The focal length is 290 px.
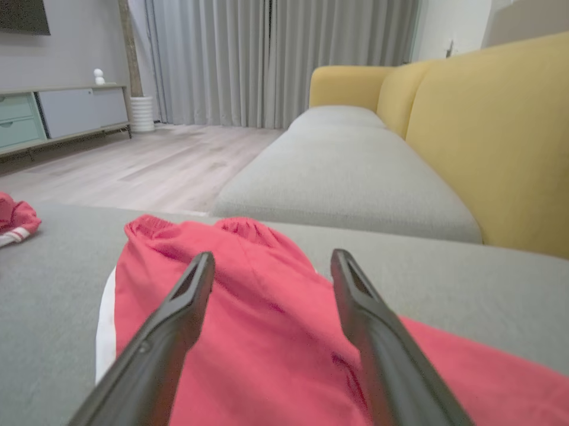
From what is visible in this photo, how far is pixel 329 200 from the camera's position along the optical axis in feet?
1.999

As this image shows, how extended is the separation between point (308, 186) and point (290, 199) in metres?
0.062

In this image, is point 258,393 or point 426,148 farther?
point 426,148

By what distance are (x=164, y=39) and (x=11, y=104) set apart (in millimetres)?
2181

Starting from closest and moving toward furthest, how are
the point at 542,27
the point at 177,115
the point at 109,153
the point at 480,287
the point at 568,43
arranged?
the point at 480,287, the point at 568,43, the point at 542,27, the point at 109,153, the point at 177,115

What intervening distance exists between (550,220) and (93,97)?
9.413ft

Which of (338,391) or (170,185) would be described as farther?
(170,185)

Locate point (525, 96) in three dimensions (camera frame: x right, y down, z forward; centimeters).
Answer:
(44.2, -21.5, 56.2)

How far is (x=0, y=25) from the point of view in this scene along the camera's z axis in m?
1.835

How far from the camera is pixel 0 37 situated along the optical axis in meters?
1.908

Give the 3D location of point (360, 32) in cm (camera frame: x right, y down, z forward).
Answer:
(76.8, -182.6, 313.2)

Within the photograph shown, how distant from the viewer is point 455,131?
86.2 cm

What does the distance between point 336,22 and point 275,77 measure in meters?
0.812

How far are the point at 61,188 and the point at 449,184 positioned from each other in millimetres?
1858

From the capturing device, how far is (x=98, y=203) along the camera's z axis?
1401 millimetres

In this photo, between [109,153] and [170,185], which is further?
[109,153]

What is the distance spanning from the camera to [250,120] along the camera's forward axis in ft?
11.916

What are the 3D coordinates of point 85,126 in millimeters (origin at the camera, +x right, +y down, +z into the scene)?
(-1583, -689, 2286)

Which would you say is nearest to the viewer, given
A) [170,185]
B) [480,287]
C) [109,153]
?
[480,287]

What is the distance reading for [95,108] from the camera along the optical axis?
2369 millimetres

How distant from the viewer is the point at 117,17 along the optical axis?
2.939 metres

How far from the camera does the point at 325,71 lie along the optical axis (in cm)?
261.6

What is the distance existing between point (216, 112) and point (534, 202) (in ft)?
11.833
